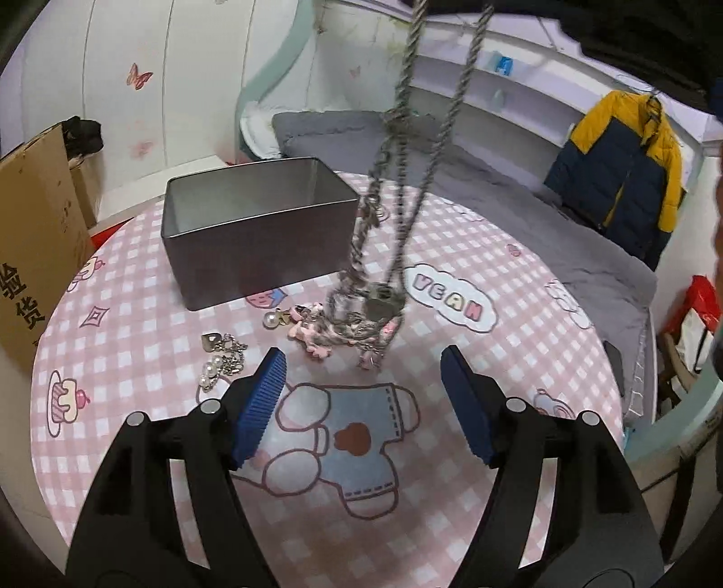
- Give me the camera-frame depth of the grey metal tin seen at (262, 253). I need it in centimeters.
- 18.2 centimetres
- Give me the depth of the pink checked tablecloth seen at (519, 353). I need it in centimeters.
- 20.2 centimetres
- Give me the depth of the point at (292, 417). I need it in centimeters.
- 14.2 centimetres
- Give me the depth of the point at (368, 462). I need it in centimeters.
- 13.0 centimetres
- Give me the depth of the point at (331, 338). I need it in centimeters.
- 17.8 centimetres
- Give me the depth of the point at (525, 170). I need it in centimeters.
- 129.9 centimetres
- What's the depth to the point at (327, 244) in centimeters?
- 21.0 centimetres
